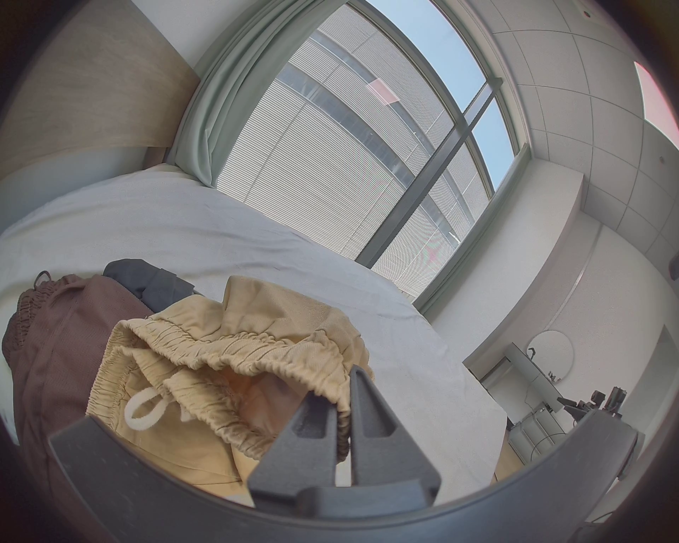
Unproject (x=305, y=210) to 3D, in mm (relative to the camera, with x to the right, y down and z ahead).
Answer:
(-235, -435, 1238)

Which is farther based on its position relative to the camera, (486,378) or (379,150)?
(486,378)

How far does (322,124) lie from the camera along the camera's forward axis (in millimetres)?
961

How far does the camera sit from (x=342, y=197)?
1.293 meters

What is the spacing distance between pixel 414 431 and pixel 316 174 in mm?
1344

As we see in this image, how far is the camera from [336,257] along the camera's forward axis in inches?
47.37

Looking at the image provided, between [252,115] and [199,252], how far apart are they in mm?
927

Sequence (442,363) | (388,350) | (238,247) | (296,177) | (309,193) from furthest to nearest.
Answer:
(309,193) → (296,177) → (442,363) → (388,350) → (238,247)

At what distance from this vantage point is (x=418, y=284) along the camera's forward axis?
2034 mm

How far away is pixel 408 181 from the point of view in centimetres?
143.5

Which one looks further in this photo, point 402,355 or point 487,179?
point 487,179

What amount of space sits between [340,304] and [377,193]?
109.5 cm

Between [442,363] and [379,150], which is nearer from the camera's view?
[442,363]

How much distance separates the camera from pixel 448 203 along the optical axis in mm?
1594

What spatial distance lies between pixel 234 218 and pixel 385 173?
1.158m

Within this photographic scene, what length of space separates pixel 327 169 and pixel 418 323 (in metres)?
1.188

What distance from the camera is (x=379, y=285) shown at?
1291 millimetres

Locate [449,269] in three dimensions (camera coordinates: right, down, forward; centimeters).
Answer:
(125.6, -3.2, 189.5)

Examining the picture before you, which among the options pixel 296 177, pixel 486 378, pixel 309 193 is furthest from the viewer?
pixel 486 378

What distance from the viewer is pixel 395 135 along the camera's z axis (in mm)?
1168

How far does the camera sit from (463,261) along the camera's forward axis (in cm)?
189.0

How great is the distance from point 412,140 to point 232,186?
139.4 centimetres

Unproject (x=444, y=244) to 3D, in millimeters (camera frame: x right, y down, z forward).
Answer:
(1187, -314, 1872)
